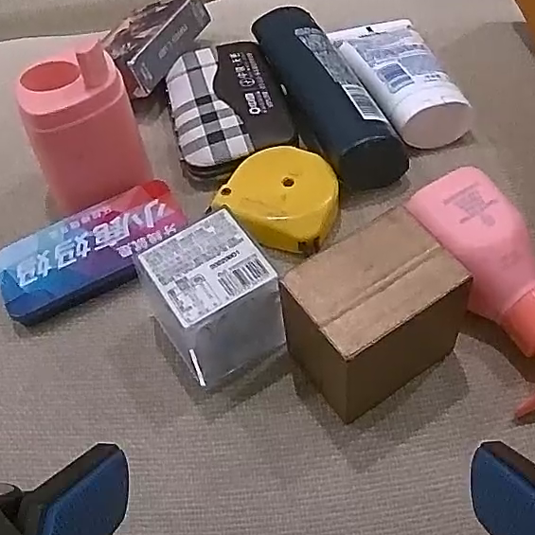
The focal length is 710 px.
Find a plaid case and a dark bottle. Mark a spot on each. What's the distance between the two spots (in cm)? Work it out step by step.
Plaid case: pixel (216, 110), depth ~ 34.4 cm
Dark bottle: pixel (329, 96), depth ~ 32.8 cm
Difference across the image ~ 5.6 cm
Depth difference = 34.4 - 32.8 = 1.6 cm
Distance = sqrt(difference across the image**2 + depth difference**2) = sqrt(5.6**2 + 1.6**2) = 5.8 cm
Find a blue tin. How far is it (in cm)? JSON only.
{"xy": [88, 254], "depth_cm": 29.9}
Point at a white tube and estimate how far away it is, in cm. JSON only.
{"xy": [410, 86], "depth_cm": 34.0}
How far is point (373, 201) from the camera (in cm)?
32.8
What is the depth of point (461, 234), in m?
0.267
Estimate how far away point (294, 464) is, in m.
0.257
